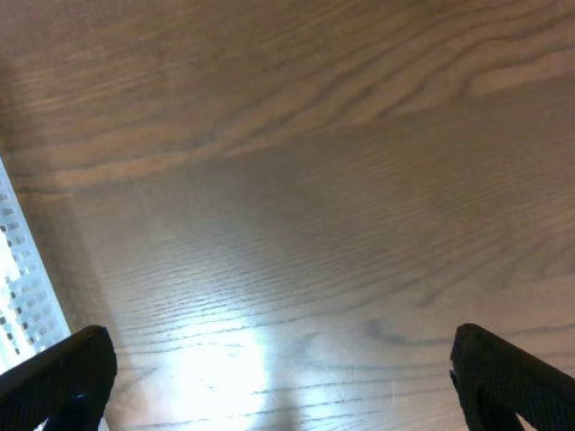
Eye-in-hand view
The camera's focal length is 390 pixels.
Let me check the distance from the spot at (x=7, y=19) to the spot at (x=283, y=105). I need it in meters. 0.251 m.
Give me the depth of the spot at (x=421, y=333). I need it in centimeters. 37.2 cm.
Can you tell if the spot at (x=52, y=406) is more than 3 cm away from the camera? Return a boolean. True
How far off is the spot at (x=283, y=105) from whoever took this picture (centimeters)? 34.0 cm.
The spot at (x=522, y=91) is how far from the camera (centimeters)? 34.0 cm.
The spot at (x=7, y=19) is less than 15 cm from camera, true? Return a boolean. False
